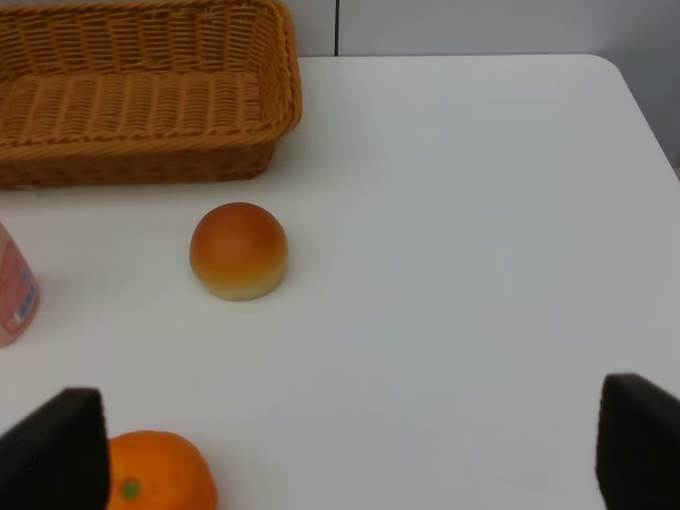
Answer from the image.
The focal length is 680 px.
Along the hand's own axes, what displacement gets it to the orange seen at <154, 469> in centimeters? A rough figure will do. Answer in JSON. Positive means right and down and forward.
Answer: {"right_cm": -9, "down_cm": 15, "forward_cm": 17}
